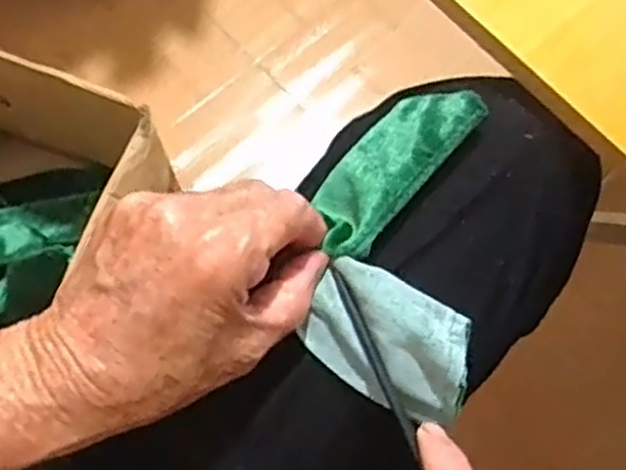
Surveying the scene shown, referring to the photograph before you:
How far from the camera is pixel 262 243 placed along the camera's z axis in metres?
0.275

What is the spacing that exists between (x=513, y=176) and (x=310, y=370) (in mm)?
131

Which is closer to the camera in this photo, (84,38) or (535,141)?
(535,141)

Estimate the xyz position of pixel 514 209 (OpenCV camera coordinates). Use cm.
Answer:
(9.5, -1.2, 34.7)

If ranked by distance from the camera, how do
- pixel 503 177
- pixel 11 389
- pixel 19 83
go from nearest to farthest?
pixel 11 389, pixel 503 177, pixel 19 83

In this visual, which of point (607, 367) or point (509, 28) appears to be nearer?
point (509, 28)

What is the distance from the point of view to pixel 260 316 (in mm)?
293

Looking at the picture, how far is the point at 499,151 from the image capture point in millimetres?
350

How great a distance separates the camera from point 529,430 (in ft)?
2.653

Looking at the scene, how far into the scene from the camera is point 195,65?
91.5 centimetres

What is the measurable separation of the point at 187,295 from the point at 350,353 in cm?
9.1

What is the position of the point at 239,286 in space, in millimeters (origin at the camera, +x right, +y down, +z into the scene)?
(-27, 19, 269)

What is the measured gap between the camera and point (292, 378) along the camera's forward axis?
1.073 ft

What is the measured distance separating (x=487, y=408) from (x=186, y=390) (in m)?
0.595

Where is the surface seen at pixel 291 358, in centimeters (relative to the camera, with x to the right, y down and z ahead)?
(-0.9, 5.4, 32.6)

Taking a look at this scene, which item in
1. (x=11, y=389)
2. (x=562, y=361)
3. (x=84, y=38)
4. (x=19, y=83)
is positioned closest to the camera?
(x=11, y=389)

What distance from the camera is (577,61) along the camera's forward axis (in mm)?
351

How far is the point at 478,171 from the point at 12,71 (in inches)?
21.56

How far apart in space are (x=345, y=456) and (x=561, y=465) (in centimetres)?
55.6

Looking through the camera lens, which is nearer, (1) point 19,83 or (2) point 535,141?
(2) point 535,141

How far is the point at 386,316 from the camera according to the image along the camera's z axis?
0.320m

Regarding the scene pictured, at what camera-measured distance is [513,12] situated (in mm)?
359

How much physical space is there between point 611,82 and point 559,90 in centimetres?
2.5
